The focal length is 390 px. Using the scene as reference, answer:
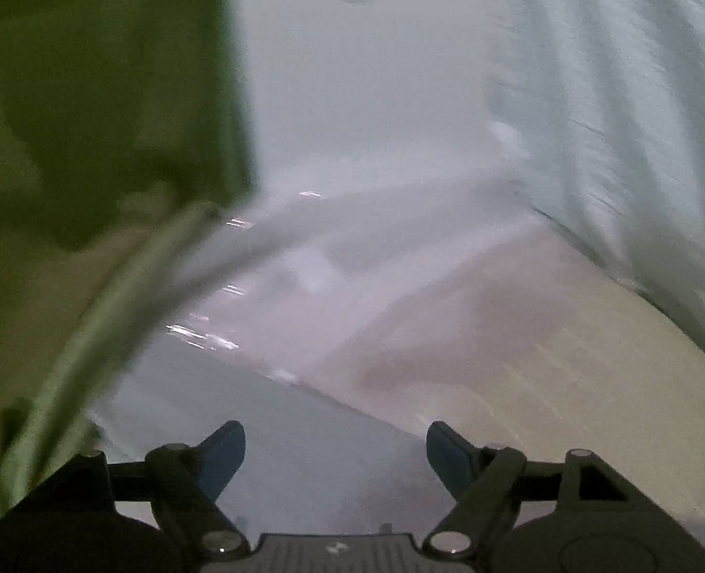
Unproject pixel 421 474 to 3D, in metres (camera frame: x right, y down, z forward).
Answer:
(0.052, 0.137, 0.261)

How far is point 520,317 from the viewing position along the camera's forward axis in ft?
1.272

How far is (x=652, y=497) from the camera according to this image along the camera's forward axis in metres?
0.218

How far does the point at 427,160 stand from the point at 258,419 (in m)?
0.414

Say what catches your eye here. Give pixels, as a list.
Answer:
- green mat [50, 141]

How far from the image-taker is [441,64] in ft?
1.559

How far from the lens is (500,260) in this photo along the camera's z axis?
46.5 centimetres

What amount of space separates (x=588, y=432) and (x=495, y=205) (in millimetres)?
386

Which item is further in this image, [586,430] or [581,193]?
[581,193]

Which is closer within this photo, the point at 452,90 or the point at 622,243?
the point at 622,243

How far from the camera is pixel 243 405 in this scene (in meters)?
0.313

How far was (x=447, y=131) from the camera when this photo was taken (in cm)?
53.0

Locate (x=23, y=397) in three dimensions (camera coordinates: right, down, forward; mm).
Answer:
(-321, 97, 265)

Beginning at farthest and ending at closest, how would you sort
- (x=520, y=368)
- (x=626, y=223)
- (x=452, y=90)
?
(x=452, y=90)
(x=626, y=223)
(x=520, y=368)

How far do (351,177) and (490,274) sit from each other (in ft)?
0.684

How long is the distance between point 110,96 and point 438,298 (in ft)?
1.400

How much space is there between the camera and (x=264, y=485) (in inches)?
10.33

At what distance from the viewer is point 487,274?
44.2cm
